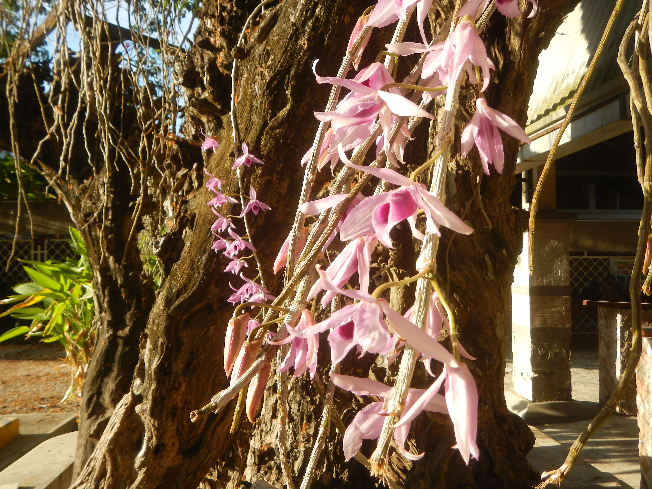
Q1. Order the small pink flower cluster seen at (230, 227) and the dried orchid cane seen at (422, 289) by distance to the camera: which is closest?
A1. the dried orchid cane

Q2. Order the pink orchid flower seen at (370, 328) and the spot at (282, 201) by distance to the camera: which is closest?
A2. the pink orchid flower seen at (370, 328)

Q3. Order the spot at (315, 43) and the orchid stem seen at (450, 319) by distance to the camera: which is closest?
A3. the orchid stem seen at (450, 319)

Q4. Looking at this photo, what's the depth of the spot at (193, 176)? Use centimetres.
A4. 121.8 cm

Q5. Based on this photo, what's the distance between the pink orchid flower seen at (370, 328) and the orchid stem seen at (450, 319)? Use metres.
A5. 0.053 m

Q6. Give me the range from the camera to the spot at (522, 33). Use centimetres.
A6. 97.7 cm

